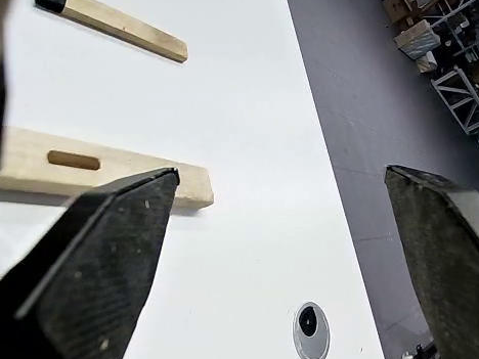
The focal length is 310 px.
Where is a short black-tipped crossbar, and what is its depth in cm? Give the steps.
Location: (110, 23)
Endpoints: (107, 34), (117, 9)
Apparent span = sqrt((117 - 107)^2 + (34 - 9)^2) = 27 px
Real span: about 2.8 cm
Distance from the camera = focal length * real span / apparent span = 310 * 2.8 / 27 = 32.1 cm
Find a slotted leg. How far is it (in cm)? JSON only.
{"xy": [88, 165], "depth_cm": 21.6}
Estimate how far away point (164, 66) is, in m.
0.33
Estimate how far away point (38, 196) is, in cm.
20.6
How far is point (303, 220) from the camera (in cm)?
39.0
